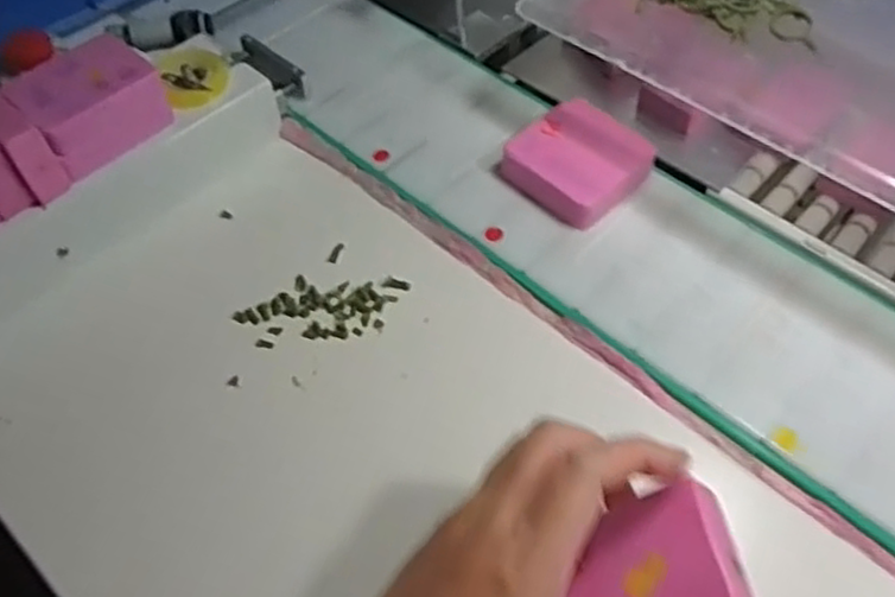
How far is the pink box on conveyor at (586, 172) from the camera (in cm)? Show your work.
Edge pixels: (527, 126), (627, 198)
True size ≈ 7.4 cm
Size in pixels = sqrt((627 - 527)^2 + (198 - 126)^2) = 123 px
Focal length ≈ 800 px
Depth = focal length * true size / size in pixels = 800 * 7.4 / 123 = 48.1 cm
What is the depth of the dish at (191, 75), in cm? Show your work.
Edge pixels: (155, 67), (230, 67)
True size ≈ 4.5 cm
Size in pixels = 230 - 155 = 75 px
Depth = focal length * true size / size in pixels = 800 * 4.5 / 75 = 48.0 cm
